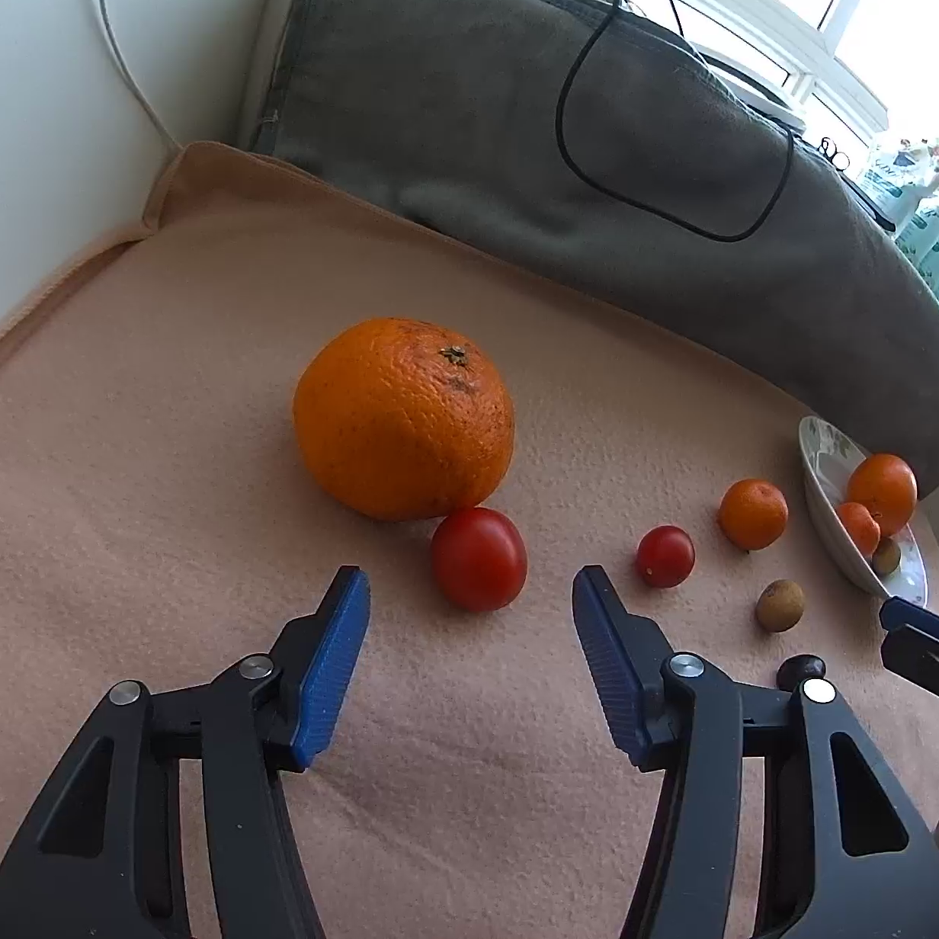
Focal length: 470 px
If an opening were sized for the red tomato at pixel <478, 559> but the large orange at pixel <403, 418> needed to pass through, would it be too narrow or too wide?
Too narrow

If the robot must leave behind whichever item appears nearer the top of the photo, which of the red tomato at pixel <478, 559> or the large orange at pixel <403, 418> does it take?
The red tomato

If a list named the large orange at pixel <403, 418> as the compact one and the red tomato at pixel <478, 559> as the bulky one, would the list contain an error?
Yes

